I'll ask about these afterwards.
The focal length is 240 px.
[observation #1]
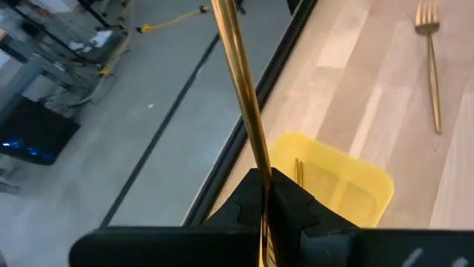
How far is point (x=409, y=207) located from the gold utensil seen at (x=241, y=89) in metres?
0.27 meters
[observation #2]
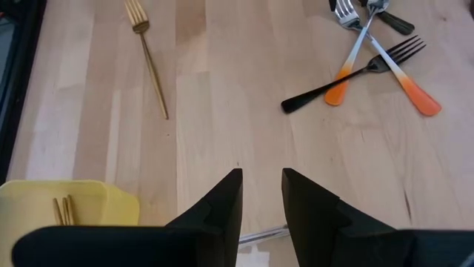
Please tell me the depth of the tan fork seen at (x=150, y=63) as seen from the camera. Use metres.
0.34 meters
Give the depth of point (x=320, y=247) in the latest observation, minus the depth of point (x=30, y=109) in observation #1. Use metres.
-1.98 meters
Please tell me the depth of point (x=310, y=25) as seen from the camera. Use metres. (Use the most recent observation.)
0.32 meters
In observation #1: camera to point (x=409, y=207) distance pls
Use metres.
0.25 meters
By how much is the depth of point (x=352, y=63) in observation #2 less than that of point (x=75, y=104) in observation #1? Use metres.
2.17 meters
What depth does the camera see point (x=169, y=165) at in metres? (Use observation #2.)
0.29 meters
